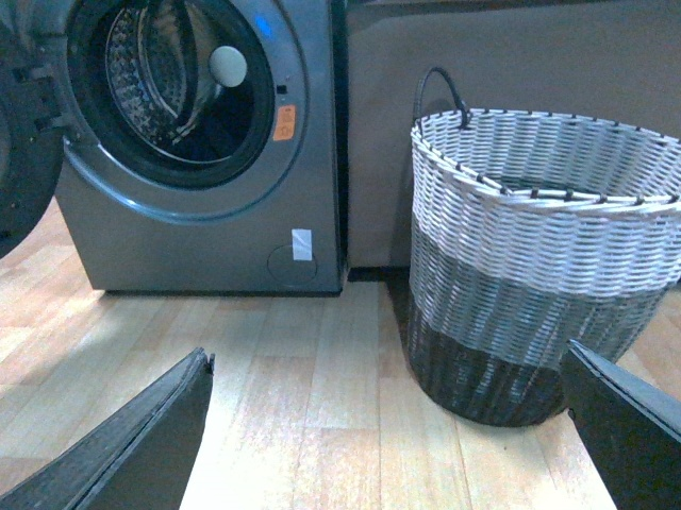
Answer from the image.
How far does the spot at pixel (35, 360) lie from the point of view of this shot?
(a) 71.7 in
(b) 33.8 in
b

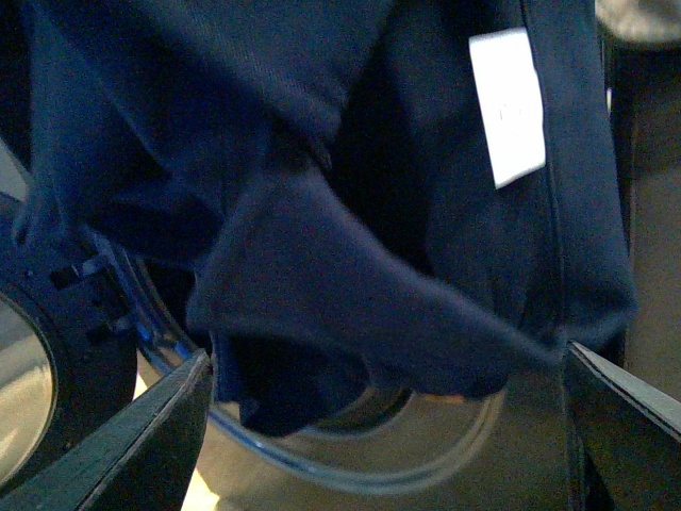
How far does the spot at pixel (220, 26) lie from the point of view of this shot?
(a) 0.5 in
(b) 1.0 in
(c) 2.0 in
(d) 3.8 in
d

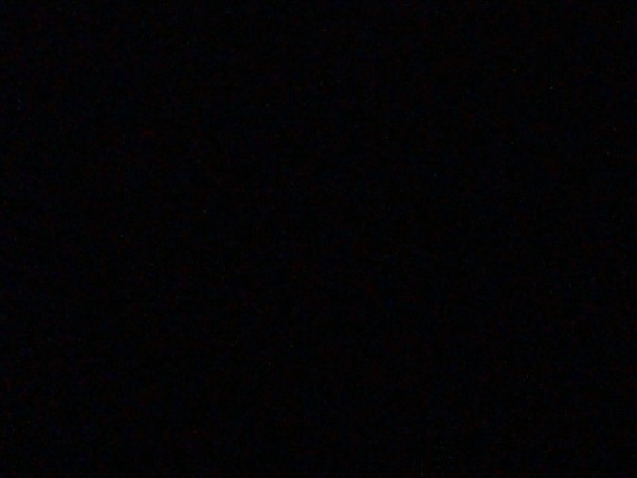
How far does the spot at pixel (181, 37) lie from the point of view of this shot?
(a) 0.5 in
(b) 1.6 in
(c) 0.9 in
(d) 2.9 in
b

